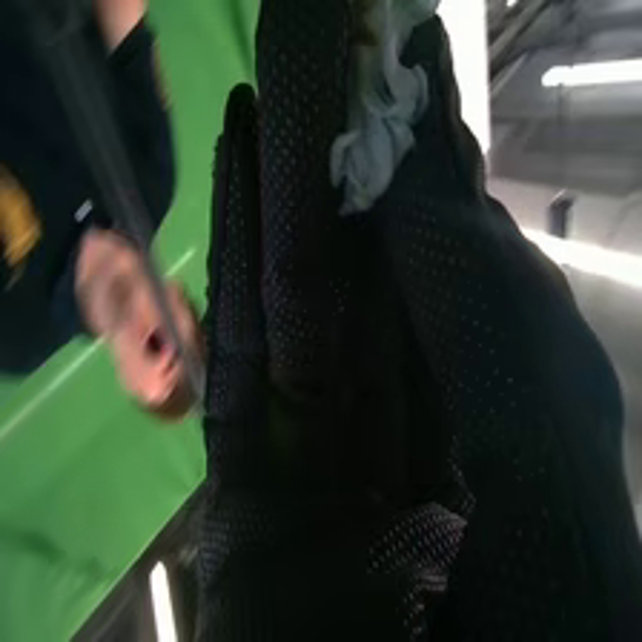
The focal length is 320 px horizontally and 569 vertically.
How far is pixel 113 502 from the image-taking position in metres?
1.34

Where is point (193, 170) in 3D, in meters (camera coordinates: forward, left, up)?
(1.109, 0.449, 0.287)

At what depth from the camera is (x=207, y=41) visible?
1.06 meters

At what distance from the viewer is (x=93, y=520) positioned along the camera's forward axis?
4.301ft

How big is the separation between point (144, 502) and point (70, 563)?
286mm

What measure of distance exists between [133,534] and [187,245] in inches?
31.44

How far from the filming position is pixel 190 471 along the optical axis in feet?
4.74

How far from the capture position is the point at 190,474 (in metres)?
1.45

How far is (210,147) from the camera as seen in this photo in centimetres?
112.2

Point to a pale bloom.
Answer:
[376, 150]

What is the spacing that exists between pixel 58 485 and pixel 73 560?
206mm

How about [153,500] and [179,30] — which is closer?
[179,30]

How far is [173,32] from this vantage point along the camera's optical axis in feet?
3.31

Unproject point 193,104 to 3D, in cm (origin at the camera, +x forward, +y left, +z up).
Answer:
(107.2, 43.5, 40.1)

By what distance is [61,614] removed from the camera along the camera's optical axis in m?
1.30

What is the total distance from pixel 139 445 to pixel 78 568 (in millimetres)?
371
